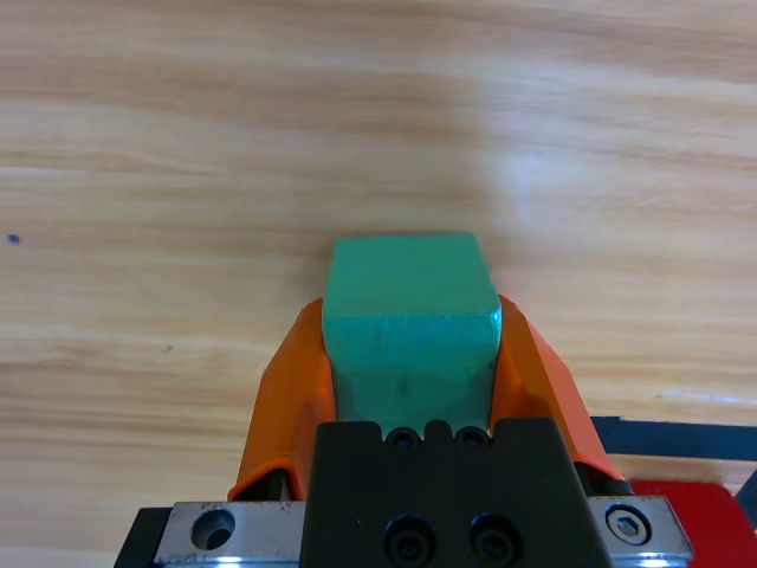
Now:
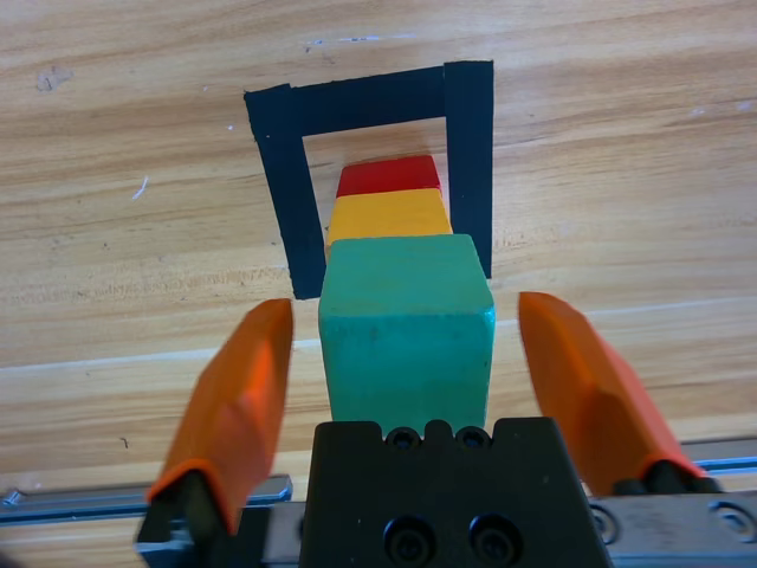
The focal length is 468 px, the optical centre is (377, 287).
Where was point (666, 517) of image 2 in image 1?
on the gripper
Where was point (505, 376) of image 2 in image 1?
out of view
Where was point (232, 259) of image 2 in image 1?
hidden
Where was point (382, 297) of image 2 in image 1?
moved
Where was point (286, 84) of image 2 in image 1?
[616, 417]
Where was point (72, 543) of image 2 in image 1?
out of view
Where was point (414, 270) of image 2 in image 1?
moved
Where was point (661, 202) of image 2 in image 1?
out of view
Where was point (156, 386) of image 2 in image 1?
out of view
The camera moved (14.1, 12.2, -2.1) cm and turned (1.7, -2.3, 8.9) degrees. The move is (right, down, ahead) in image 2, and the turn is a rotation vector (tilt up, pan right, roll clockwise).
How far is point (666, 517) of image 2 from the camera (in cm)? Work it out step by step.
Match in image 1: it moves with the camera, so can't triangulate
Depth ≈ 6.7 cm
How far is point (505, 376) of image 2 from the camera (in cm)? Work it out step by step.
Match in image 1: out of view, so can't triangulate
Depth ≈ 27.4 cm
